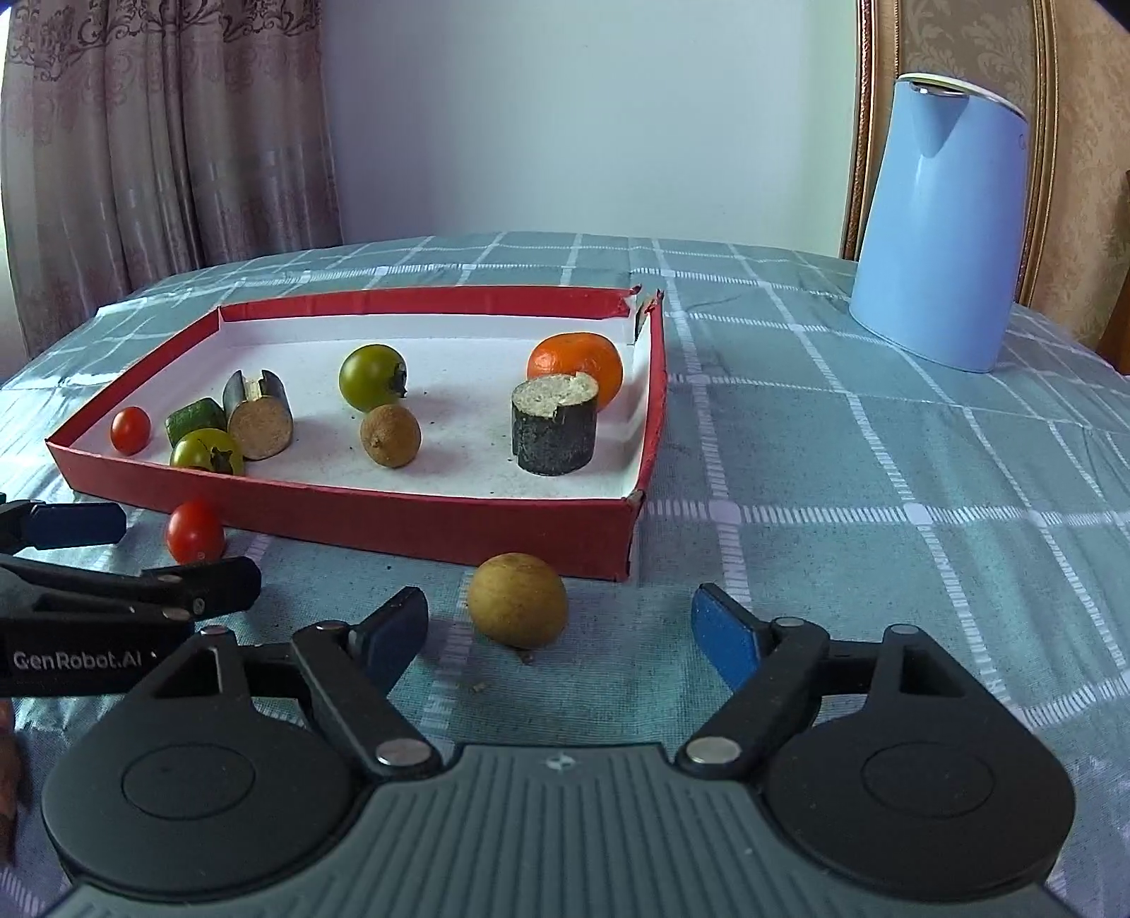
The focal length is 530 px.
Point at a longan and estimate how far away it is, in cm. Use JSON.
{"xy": [518, 601], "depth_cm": 14.1}
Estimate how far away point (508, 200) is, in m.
1.062
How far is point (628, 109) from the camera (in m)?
0.862
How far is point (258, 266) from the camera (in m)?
0.569
